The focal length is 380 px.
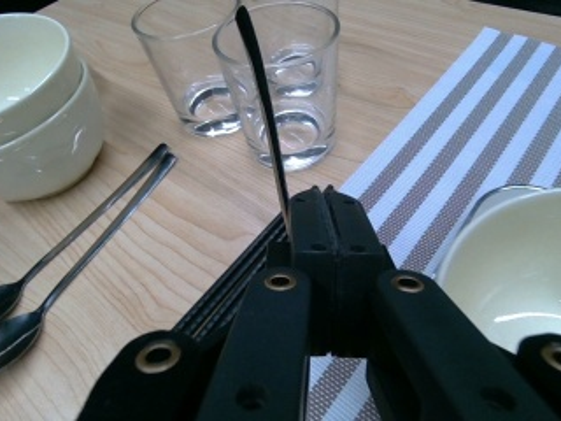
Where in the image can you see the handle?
[265, 106]

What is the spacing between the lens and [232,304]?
0.675ft

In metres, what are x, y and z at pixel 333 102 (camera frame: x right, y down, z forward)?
(0.034, -0.068, 0.238)

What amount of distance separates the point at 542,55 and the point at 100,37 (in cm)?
44.0

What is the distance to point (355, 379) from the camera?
0.176m

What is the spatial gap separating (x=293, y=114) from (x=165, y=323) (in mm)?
138

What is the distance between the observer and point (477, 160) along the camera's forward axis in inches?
9.65

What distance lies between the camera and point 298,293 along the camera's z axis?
70 millimetres

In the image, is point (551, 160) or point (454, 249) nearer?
point (454, 249)

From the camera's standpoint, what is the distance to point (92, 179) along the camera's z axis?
0.942 feet

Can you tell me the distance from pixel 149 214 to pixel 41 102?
0.090 meters

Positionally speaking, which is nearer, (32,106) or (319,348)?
(319,348)

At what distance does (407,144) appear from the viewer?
0.862ft

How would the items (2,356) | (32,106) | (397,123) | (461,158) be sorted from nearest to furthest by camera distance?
(2,356)
(32,106)
(461,158)
(397,123)

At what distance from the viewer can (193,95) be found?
27.0 cm

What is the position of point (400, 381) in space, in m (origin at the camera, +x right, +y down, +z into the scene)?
(0.021, 0.030, 0.067)

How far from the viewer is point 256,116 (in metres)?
0.231

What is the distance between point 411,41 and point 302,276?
0.334 metres
